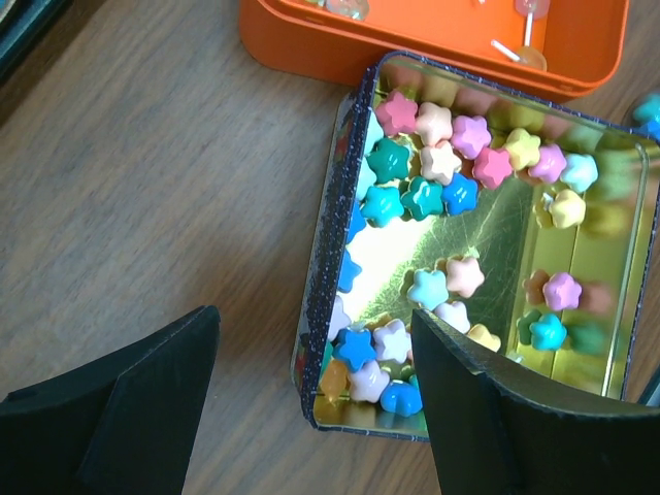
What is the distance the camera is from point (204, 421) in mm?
209

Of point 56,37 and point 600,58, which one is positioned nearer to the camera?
point 56,37

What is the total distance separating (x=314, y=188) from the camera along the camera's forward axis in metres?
0.219

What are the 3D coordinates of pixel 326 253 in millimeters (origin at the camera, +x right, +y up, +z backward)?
(-5, -1, -184)

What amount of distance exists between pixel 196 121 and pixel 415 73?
0.360ft

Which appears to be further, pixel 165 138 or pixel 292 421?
pixel 292 421

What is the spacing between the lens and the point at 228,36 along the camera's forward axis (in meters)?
0.204

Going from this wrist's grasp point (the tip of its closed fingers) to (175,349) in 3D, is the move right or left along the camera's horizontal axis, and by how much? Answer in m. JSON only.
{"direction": "left", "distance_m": 0.035}

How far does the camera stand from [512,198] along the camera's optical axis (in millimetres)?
246

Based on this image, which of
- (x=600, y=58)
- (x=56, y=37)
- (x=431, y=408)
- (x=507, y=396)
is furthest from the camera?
(x=600, y=58)

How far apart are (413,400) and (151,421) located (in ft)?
0.502

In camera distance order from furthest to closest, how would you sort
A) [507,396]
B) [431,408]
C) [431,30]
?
1. [431,30]
2. [431,408]
3. [507,396]

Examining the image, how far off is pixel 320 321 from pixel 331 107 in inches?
4.63

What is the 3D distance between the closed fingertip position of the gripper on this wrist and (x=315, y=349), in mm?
30

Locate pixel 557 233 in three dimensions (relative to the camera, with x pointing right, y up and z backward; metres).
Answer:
(0.140, 0.011, -0.253)

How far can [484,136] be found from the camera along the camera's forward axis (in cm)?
22.1

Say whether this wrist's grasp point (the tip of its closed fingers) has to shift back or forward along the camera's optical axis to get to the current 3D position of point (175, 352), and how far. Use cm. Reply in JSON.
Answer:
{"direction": "back", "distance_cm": 4.1}

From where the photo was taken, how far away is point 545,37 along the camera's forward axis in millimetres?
246

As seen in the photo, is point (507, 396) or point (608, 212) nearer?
point (507, 396)

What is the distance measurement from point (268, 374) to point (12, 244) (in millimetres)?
137

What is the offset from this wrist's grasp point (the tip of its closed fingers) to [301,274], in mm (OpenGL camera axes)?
(-11, 11, -71)

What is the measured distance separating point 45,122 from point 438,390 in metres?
0.204

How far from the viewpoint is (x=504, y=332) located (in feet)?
0.815

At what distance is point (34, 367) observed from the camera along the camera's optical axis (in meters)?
0.188

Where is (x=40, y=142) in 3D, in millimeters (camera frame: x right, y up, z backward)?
(-137, 50, -184)

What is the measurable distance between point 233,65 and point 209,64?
1.2 centimetres

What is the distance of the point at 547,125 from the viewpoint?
0.218 meters
